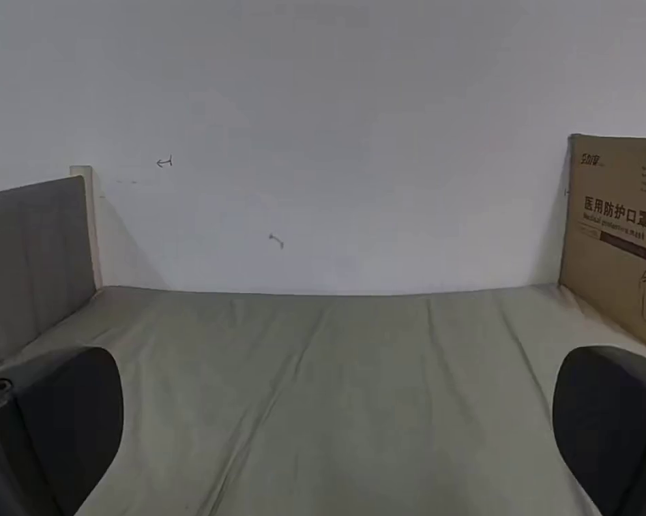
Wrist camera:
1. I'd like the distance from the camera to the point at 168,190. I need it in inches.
The depth is 42.5 in.
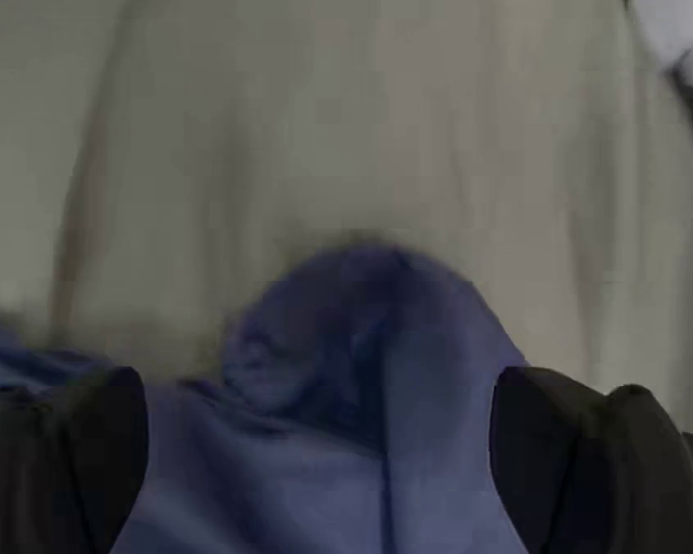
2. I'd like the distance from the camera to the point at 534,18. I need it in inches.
The depth is 7.6 in.
